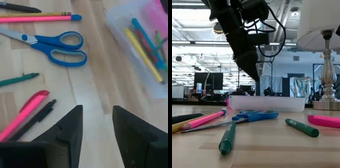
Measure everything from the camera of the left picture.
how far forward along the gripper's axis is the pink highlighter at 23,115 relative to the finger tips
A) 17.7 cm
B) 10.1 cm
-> B
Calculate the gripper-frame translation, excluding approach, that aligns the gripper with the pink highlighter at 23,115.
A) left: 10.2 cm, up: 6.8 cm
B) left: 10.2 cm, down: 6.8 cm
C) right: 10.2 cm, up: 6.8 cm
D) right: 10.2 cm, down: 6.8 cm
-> B
